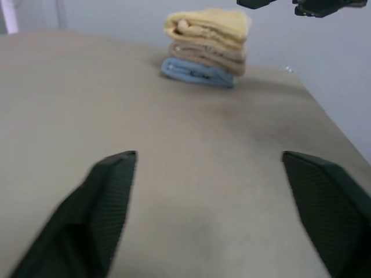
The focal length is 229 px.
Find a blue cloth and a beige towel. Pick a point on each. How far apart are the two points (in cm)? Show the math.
Blue cloth: at (198, 71), depth ≈ 43.2 cm
Beige towel: at (204, 53), depth ≈ 41.7 cm
Difference across the image ≈ 3.2 cm
Depth difference = 43.2 - 41.7 = 1.5 cm
Distance = √(difference across the image² + depth difference²) = √(3.2² + 1.5²) = 3.5 cm
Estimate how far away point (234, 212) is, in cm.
18.4
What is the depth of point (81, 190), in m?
0.07
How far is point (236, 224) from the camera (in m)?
0.17
